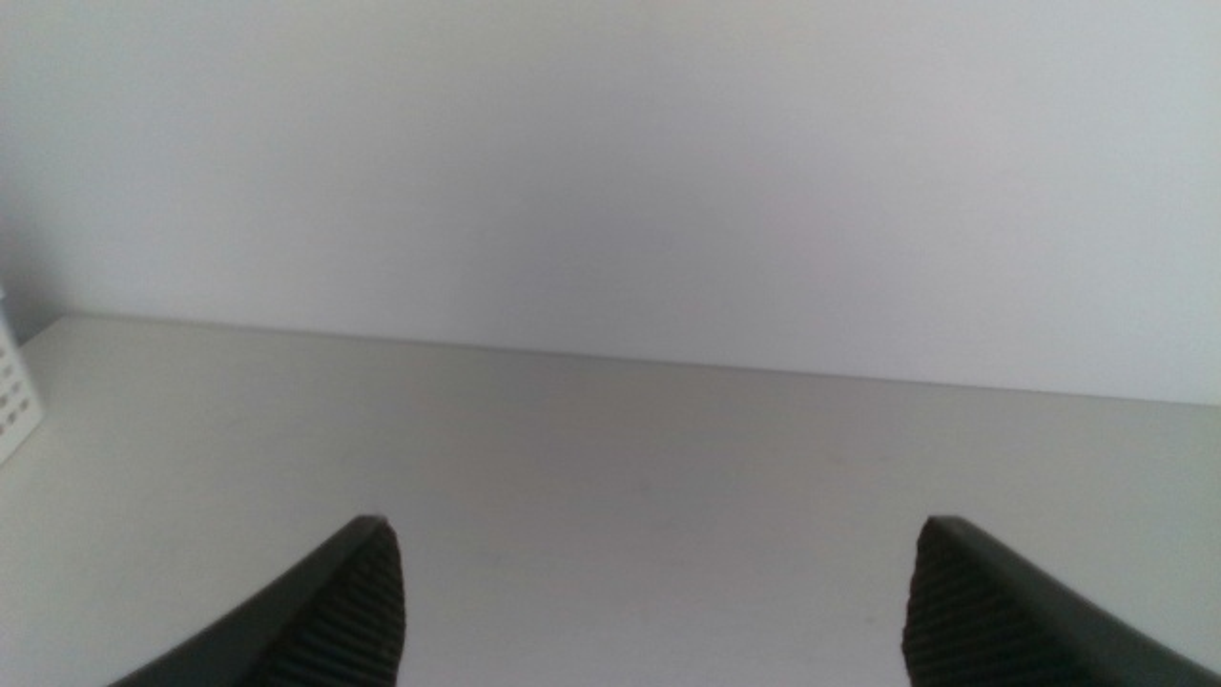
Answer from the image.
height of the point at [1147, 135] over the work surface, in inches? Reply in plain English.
Its height is 7.5 inches.
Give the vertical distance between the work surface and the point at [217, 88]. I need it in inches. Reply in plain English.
It's 9.5 inches up.
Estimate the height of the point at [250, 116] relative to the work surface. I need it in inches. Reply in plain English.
It's 8.6 inches up.
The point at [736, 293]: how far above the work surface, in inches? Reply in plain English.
Its height is 3.0 inches.
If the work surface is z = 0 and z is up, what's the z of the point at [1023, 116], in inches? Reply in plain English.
It's 8.0 inches up.
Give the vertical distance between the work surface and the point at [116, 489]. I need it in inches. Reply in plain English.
It's 1.1 inches up.
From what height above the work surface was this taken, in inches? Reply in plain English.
It's 15.3 inches up.
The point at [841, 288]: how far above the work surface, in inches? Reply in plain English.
Its height is 3.2 inches.
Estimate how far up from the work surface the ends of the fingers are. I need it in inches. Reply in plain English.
The tips are 11.7 inches up.
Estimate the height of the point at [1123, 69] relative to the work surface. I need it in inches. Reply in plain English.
Its height is 9.0 inches.
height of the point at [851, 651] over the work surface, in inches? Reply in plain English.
It's 0.0 inches up.
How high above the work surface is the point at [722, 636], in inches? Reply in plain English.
It's 0.0 inches up.
